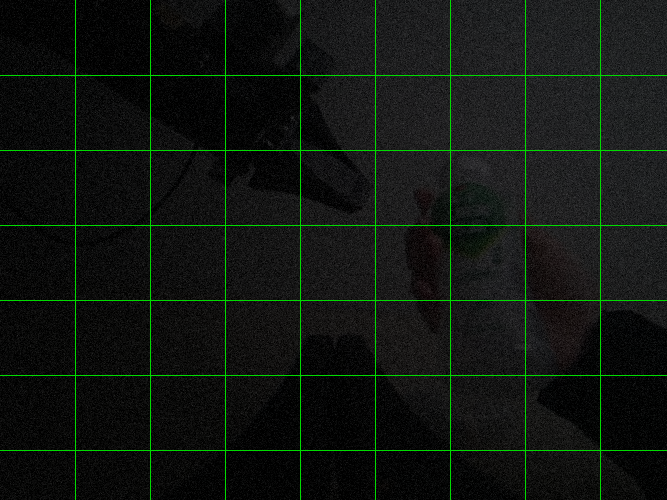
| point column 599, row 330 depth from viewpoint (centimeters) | 29.9 |
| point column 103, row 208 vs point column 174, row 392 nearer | point column 174, row 392 |
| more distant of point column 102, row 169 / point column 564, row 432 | point column 102, row 169 |
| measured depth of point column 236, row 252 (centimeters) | 77.7 |
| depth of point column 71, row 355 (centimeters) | 63.6 |
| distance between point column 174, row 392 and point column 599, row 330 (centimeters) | 43.1 |
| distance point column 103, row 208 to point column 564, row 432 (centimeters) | 71.8 |
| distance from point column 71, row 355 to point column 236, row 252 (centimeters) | 25.4 |
